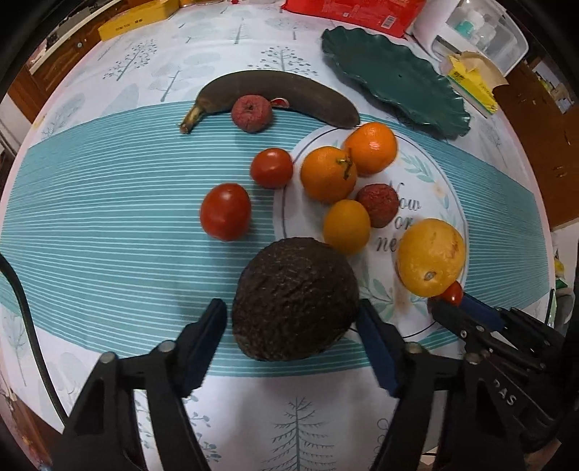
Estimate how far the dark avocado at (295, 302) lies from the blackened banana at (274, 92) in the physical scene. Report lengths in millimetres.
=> Approx. 161 millimetres.
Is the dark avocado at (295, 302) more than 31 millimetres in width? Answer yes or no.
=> Yes.
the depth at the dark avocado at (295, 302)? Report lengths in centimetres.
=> Approx. 8.5 centimetres.
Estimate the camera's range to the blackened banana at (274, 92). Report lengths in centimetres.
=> Approx. 15.0 centimetres.
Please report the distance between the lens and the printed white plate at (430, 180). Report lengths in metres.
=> Approx. 0.185 metres.
